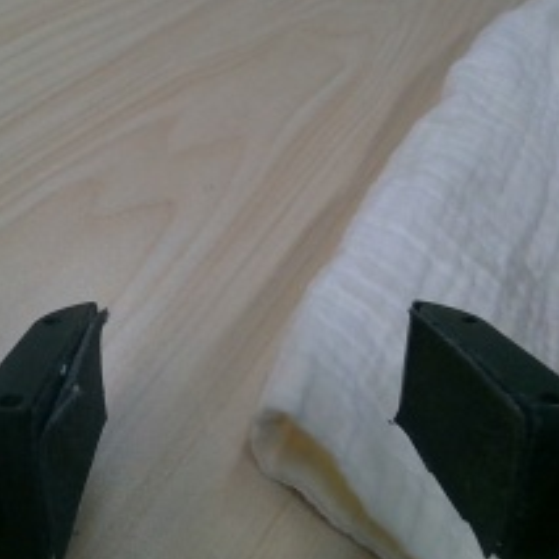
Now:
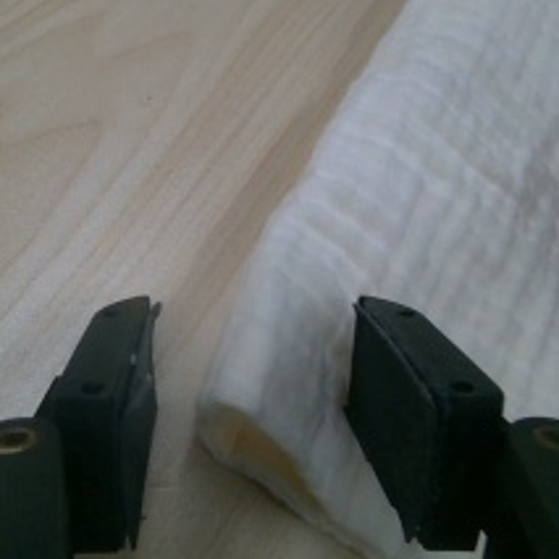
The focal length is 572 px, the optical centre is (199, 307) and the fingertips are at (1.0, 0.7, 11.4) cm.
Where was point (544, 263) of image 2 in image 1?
[522, 335]
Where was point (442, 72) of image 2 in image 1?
[443, 181]
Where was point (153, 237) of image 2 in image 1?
[215, 297]
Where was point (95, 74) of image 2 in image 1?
[170, 165]
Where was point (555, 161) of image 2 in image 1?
[530, 256]
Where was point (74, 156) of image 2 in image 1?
[154, 228]
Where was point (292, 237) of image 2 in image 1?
[328, 296]
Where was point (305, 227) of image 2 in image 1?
[339, 289]
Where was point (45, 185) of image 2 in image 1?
[131, 250]
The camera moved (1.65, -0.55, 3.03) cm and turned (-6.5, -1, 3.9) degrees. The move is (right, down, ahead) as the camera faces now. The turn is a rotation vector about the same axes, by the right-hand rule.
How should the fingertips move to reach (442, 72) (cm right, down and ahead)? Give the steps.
Match in image 1: (443, 181)
Lens distortion: small
With the camera's turn undone = (443, 181) rotated by (6.5, 1, -3.9) degrees = (452, 92)
Disparity in y = 92 - 72 = 20 px
Pixels from centre = 92 - 307 = -215 px
Depth = (focal length * move down - pixels from centre * move ahead) / disparity = (572 * (-0.55) - (-215) * 3.03) / 20 = (-314.6 - (-651.45)) / 20 = 336.85 / 20 = 16.8 cm
Right of the camera = (x - centre x) * depth / focal length = (442 - 199) * 16.8 / 572 = 7.1 cm
Down from the camera = (y - centre y) * depth / focal length = (72 - 307) * 16.8 / 572 = -6.9 cm
From the fingertips = (right, down, depth) - fingertips = (7.1, -6.9, 16.8) - (1.0, 0.7, 11.4) = (6.1, -7.6, 5.4) cm
Is that point where the fingertips would close? no
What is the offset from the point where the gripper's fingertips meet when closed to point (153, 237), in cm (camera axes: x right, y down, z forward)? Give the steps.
Match in image 1: (215, 297)
Lens distortion: small
With the camera's turn undone = (215, 297) rotated by (6.5, 1, -3.9) degrees = (222, 230)
Disparity in x = 222 - 153 = 69 px
Pixels from centre = 222 - 199 = 23 px
Depth = (focal length * move right - pixels from centre * move ahead) / disparity = (572 * 1.65 - 23 * 3.03) / 69 = (943.8 - 69.69) / 69 = 874.11 / 69 = 12.7 cm
Right of the camera = (x - centre x) * depth / focal length = (153 - 199) * 12.7 / 572 = -1.0 cm
Down from the camera = (y - centre y) * depth / focal length = (237 - 307) * 12.7 / 572 = -1.6 cm
From the fingertips = (right, down, depth) - fingertips = (-1.0, -1.6, 12.7) - (1.0, 0.7, 11.4) = (-2.0, -2.3, 1.3) cm
Is that point where the fingertips would close? no
